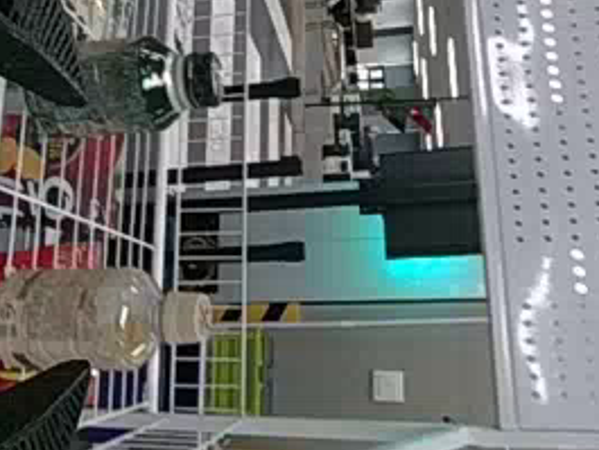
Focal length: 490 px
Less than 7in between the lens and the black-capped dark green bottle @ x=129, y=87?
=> No.
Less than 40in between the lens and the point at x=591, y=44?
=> Yes.
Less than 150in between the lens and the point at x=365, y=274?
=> Yes.
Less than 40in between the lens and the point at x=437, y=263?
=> No.
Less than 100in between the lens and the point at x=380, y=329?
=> Yes.
